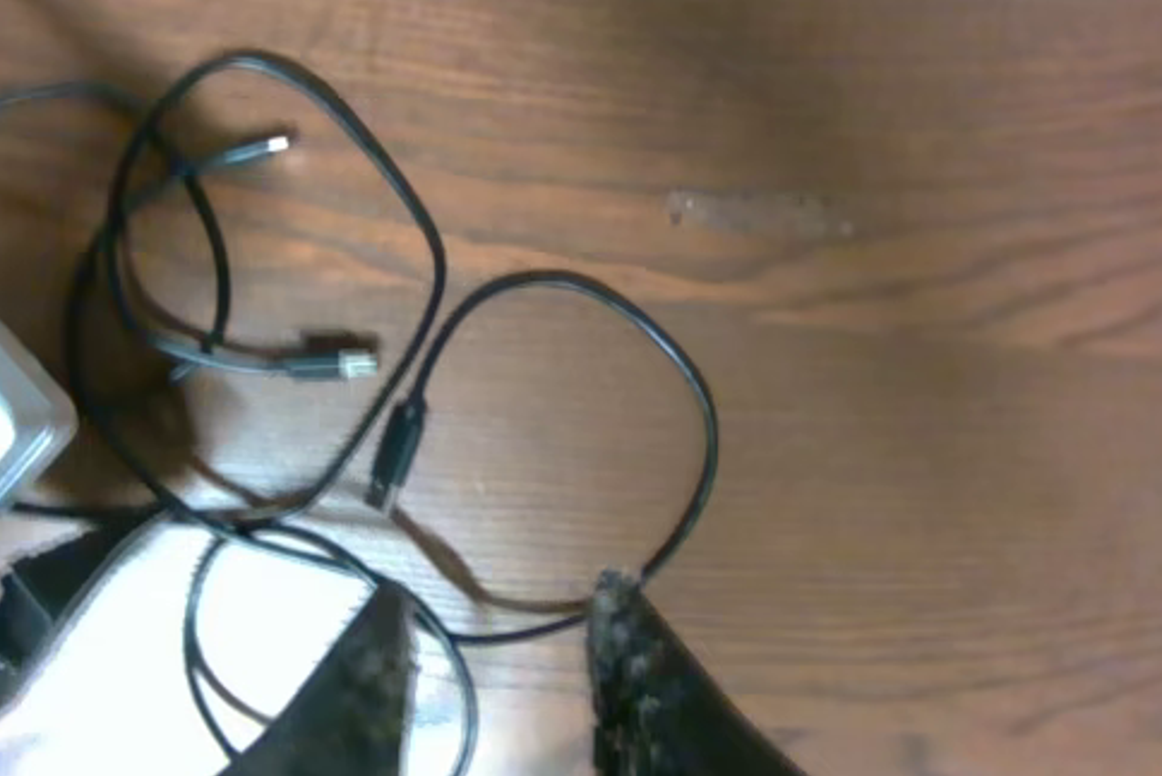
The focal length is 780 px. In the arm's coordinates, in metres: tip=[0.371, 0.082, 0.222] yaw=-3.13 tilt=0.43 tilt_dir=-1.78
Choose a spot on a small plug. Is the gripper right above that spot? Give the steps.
Small plug: pixel (409, 416)
Going straight down, the gripper lands at: (432, 454)
Error right in the picture ≈ -0.009 m
Error up in the picture ≈ 0.015 m
Picture right, in the arm's axes = (cos(yaw), sin(yaw)) = (cos(-3.13), sin(-3.13)) = (-1.000, -0.012)
Picture up, in the arm's axes = (-sin(yaw), cos(yaw)) = (0.012, -1.000)
Move = error right * picture right + error up * picture up = -0.009 * (-1.000, -0.012) + 0.015 * (0.012, -1.000) = (0.009, -0.015) m
Goal = tip + move = (0.371, 0.082) + (0.009, -0.015) = (0.380, 0.067) m
Length of the move = sqrt(0.009^2 + (-0.015)^2) = 0.017 m
Lined up (within 0.02 m)? 0.017 < 0.02, so yes
